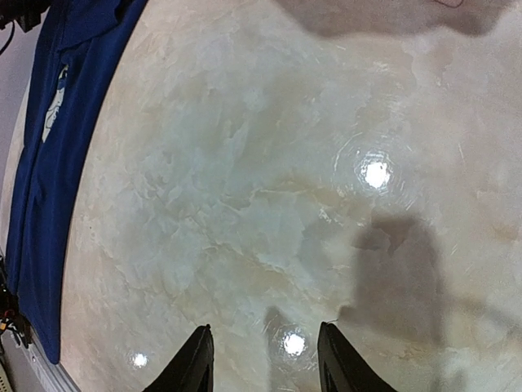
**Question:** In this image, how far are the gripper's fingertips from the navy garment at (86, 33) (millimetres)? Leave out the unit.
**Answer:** 371

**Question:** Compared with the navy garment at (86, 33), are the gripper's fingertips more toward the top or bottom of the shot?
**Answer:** bottom

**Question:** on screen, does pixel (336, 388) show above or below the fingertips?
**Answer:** below

